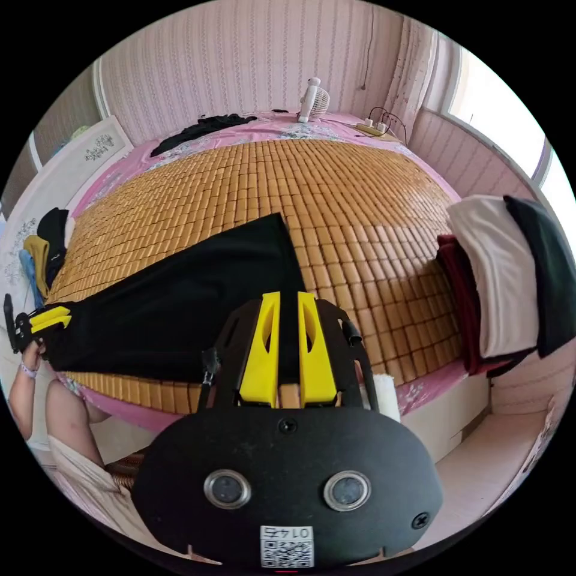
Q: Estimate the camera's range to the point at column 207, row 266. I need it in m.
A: I'd estimate 0.259 metres.
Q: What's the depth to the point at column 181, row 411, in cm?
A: It's about 17.3 centimetres away.
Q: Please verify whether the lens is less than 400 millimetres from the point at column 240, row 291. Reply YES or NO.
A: YES
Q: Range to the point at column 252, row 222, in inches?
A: About 11.9 inches.
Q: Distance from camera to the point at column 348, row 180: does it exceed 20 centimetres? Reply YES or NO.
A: YES
